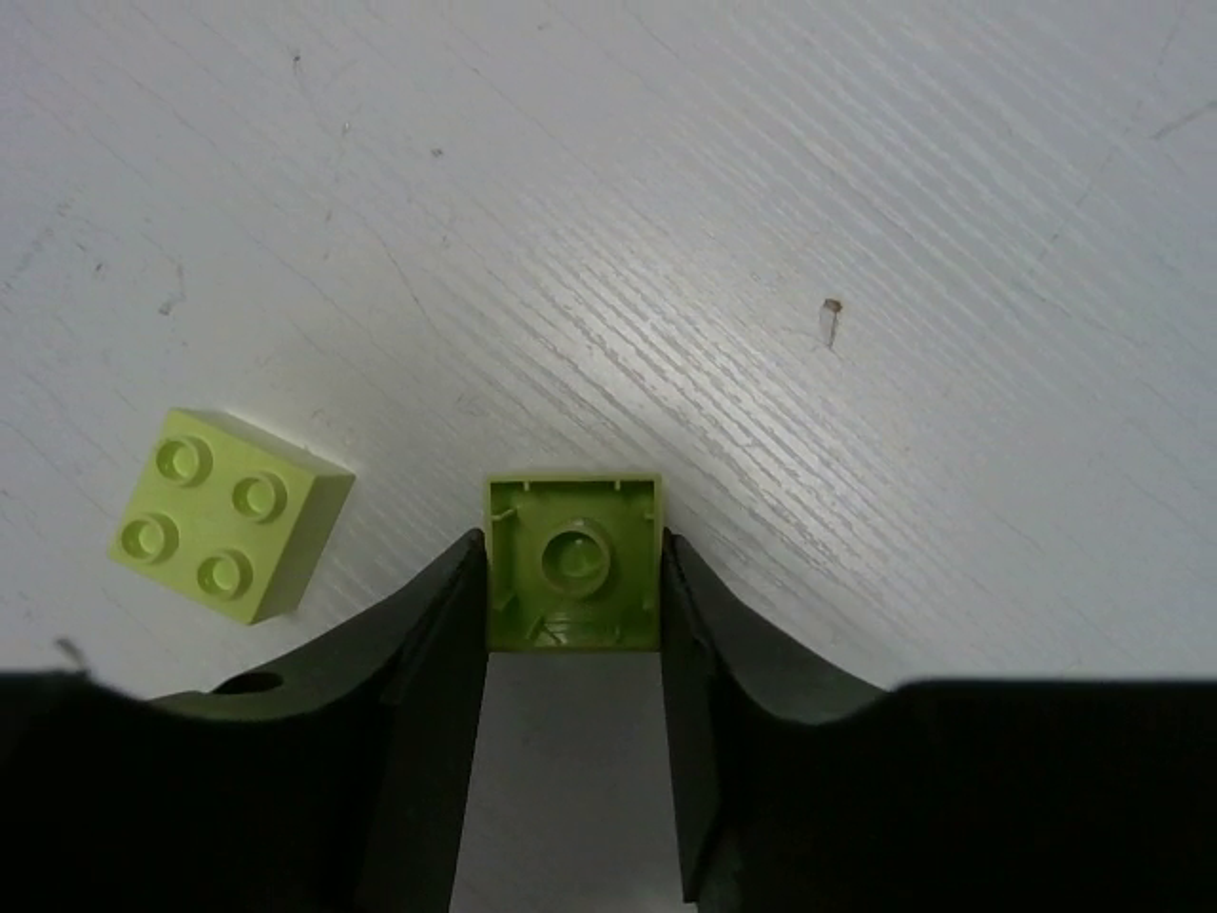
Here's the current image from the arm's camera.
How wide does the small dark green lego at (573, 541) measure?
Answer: approximately 30mm
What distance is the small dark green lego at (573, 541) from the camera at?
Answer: approximately 133mm
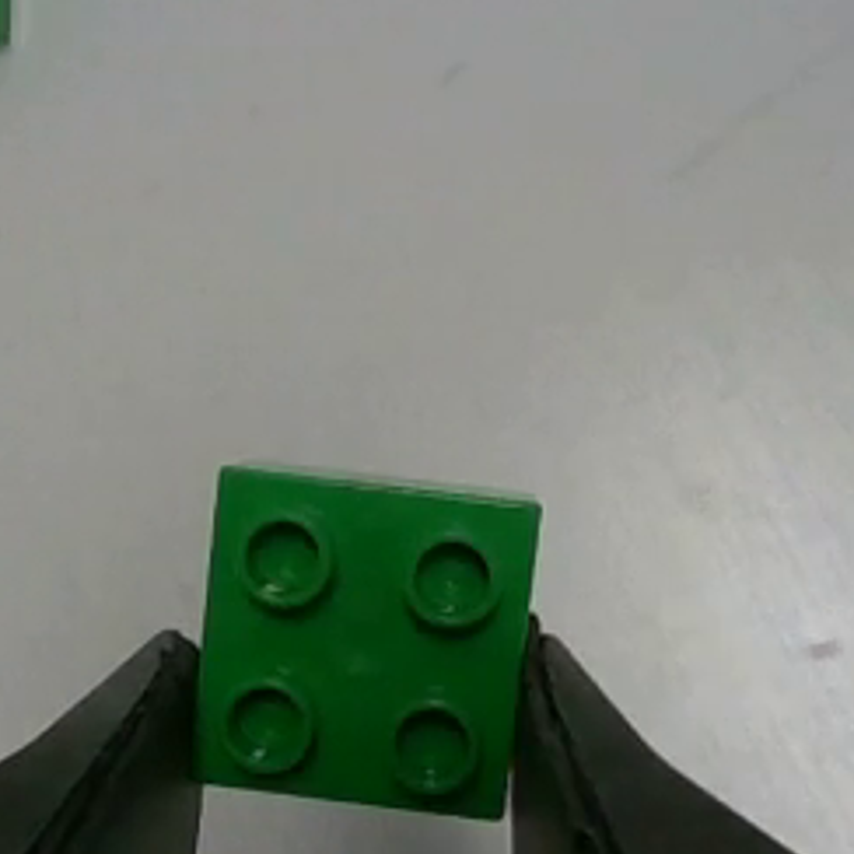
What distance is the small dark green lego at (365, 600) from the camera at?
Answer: approximately 135mm
